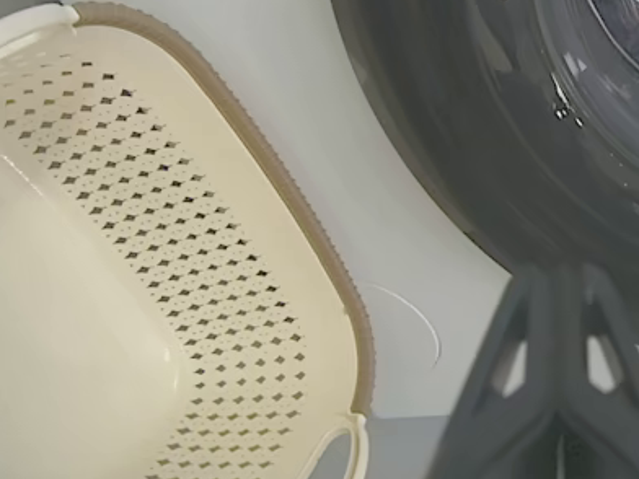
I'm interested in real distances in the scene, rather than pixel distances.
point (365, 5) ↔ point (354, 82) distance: 0.082 m
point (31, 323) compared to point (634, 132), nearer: point (634, 132)
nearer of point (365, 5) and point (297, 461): point (365, 5)
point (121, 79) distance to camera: 0.470 m
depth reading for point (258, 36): 0.482 m
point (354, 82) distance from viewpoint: 0.471 m
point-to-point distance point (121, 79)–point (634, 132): 0.280 m
